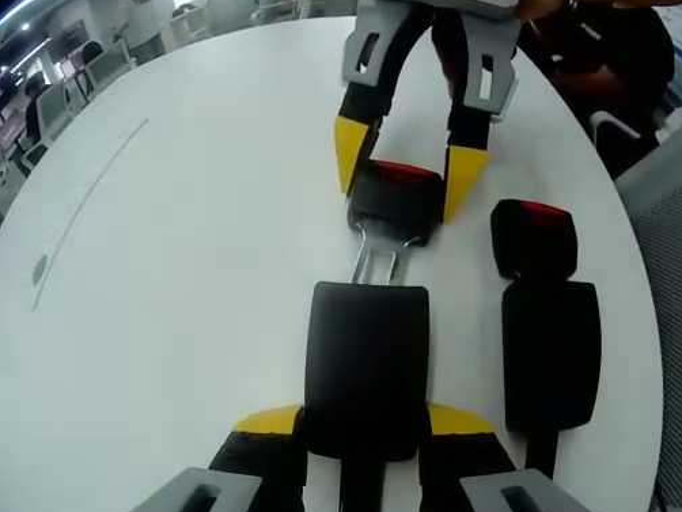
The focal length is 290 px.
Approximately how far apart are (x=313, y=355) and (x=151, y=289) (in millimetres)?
136

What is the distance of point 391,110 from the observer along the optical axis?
24.0 cm

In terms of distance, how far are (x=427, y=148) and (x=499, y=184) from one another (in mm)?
63

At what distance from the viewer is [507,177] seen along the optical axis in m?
0.19

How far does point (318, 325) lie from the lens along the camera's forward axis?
109 millimetres

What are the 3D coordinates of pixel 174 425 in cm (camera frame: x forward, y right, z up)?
(12.2, -9.6, -9.4)

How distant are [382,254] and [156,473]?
19.3 centimetres

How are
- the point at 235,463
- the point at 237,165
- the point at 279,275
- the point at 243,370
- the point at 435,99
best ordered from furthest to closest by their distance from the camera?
the point at 435,99 → the point at 237,165 → the point at 279,275 → the point at 243,370 → the point at 235,463

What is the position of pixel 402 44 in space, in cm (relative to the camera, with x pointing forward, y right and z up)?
(13.9, 3.5, 13.1)

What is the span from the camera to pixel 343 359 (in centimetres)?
10.1

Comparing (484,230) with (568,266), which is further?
(484,230)

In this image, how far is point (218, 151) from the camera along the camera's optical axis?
0.23m

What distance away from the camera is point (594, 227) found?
164 millimetres

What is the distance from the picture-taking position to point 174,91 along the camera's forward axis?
1.097ft

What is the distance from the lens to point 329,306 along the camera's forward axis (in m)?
0.11

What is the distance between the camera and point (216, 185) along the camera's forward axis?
20.7cm

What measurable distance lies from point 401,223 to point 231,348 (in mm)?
116

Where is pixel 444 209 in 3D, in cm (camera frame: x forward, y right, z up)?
(16.3, 6.2, 2.8)

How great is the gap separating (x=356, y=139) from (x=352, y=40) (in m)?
0.07

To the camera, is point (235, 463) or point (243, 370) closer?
point (235, 463)

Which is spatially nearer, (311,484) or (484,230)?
(311,484)

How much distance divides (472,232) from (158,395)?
0.22m

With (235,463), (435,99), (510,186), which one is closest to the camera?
(235,463)
